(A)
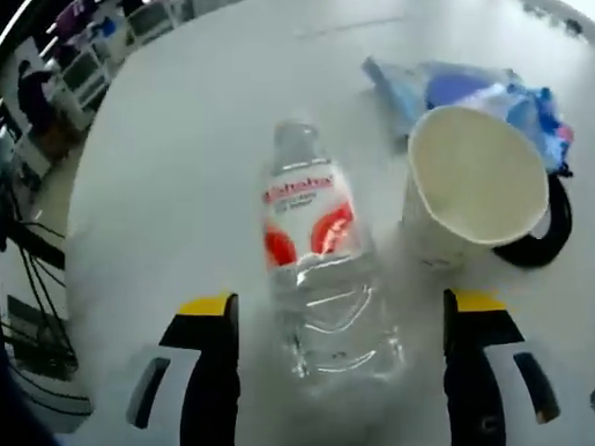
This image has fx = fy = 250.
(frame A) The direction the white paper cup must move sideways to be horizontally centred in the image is left.
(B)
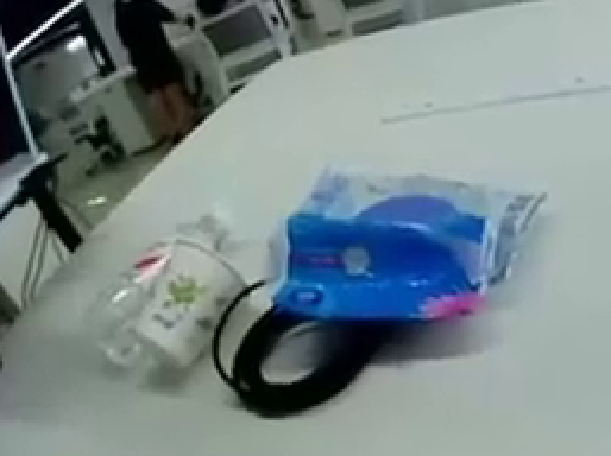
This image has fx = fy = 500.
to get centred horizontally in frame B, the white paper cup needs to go right.
